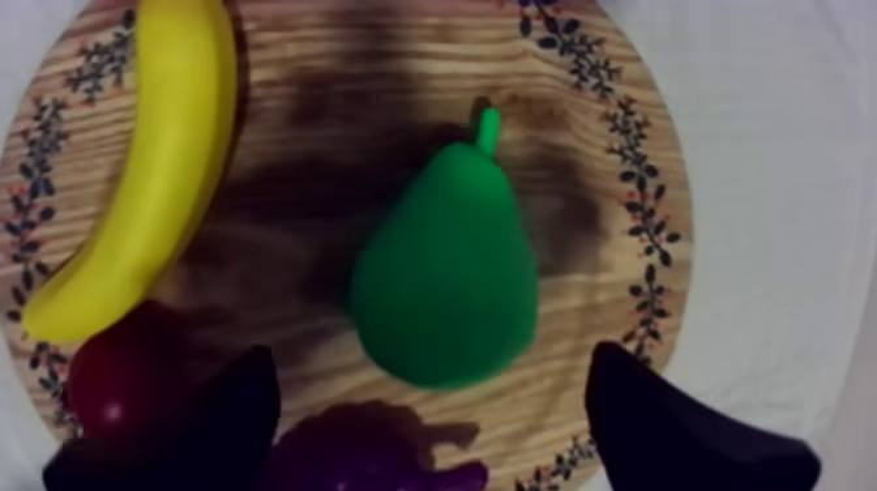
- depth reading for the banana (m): 0.131
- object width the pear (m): 0.059
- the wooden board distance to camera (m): 0.175
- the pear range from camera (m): 0.155
